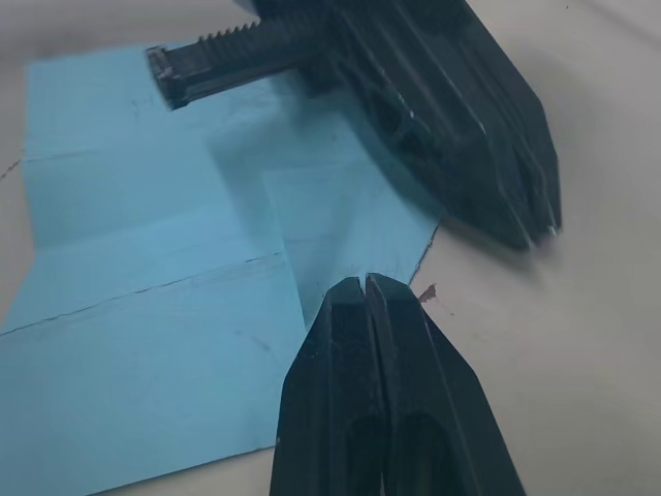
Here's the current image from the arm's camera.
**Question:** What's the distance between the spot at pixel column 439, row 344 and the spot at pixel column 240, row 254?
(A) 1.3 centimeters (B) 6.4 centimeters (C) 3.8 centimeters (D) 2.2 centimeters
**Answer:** B

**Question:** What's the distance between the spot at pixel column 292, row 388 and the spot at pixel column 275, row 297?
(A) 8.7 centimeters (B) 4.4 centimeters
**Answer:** B

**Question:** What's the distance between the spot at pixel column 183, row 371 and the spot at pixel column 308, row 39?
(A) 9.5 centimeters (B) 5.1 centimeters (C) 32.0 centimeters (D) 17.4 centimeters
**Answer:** A

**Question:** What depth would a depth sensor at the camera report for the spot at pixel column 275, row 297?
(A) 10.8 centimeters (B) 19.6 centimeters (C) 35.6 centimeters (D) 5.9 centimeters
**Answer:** A

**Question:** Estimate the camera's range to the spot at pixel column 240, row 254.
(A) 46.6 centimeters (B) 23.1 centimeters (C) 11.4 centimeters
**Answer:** C

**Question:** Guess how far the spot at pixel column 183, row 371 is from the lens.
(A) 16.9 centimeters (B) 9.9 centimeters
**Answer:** B

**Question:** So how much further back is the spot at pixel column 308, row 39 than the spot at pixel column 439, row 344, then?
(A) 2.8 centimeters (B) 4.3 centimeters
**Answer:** B

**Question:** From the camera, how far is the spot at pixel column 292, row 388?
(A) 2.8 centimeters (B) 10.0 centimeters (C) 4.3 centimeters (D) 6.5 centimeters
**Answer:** D

